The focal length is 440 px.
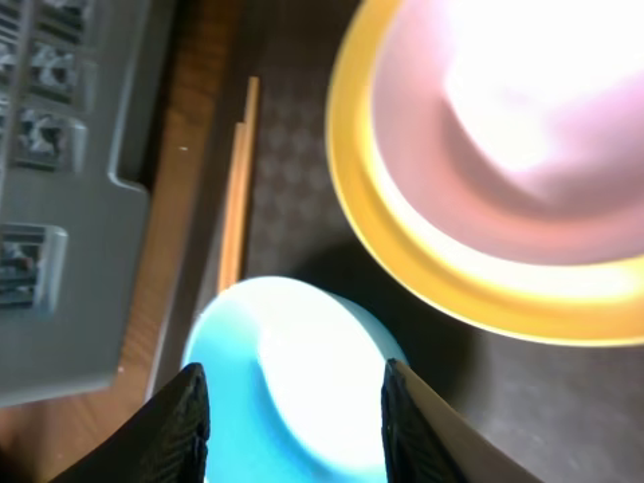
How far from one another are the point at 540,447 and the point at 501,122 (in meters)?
0.131

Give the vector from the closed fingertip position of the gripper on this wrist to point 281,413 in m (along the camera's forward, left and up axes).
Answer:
(0.147, 0.015, -0.062)

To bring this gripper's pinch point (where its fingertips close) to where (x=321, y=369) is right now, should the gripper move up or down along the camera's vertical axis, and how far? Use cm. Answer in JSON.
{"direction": "down", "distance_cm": 3.3}

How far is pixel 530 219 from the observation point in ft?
0.576

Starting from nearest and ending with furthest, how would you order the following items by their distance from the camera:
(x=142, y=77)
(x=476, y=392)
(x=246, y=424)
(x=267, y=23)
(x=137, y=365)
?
(x=476, y=392)
(x=246, y=424)
(x=267, y=23)
(x=142, y=77)
(x=137, y=365)

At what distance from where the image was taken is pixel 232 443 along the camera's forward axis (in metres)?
0.224

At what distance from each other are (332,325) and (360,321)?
0.154ft

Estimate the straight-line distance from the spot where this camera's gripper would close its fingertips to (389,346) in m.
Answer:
0.105

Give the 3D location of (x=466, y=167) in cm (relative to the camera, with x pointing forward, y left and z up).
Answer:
(18.8, -6.0, 3.1)

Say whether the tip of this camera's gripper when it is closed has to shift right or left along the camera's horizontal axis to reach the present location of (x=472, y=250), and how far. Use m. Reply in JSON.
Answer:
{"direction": "right", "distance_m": 0.057}

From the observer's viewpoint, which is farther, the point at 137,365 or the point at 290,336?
the point at 137,365

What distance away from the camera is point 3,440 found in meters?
0.422

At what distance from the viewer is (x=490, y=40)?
191mm

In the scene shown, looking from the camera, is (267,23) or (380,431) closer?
(380,431)

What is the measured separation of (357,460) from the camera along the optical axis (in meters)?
0.217

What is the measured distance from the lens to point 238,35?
26.9cm

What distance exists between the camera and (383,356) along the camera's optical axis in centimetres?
17.4

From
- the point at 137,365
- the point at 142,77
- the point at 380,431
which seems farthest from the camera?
the point at 137,365

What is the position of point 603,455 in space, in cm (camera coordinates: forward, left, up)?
(16.8, -10.3, -7.9)

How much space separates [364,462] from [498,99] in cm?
17.8

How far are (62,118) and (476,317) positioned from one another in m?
0.254

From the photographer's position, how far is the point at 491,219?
17.1cm

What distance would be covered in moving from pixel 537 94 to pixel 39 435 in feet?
1.544

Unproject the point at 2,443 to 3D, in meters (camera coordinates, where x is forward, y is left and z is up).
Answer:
(0.423, 0.332, -0.210)

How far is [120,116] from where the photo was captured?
0.277m

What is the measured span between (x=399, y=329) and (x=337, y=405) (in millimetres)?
53

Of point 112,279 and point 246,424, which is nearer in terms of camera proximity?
point 246,424
